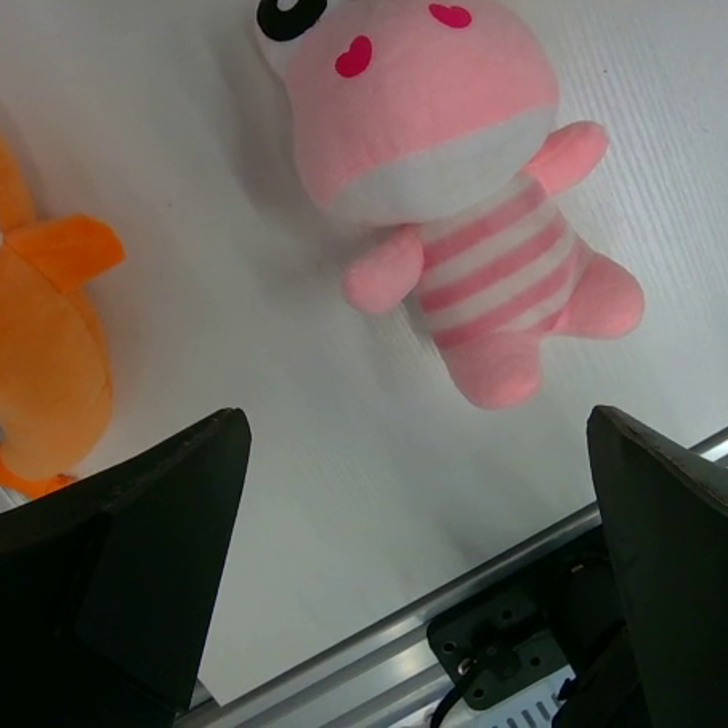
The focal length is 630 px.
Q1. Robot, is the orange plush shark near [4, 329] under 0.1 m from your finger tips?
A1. no

